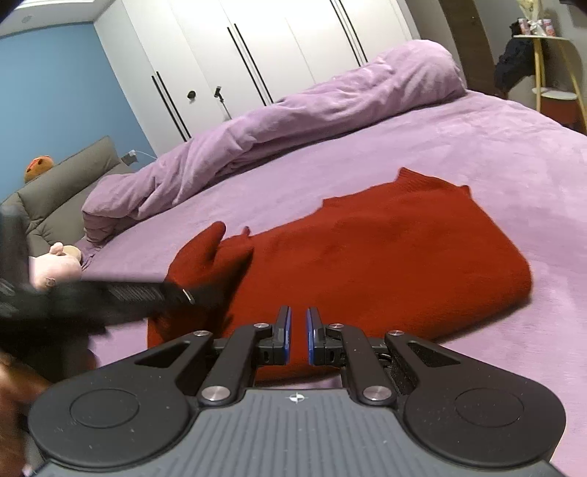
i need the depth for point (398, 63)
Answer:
around 65.9 centimetres
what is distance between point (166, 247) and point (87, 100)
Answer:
around 210.6 centimetres
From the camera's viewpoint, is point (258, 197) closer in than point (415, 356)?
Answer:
no
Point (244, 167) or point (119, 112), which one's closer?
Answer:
point (244, 167)
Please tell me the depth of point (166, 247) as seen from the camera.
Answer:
around 56.8 centimetres
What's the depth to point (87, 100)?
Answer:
around 149.9 centimetres
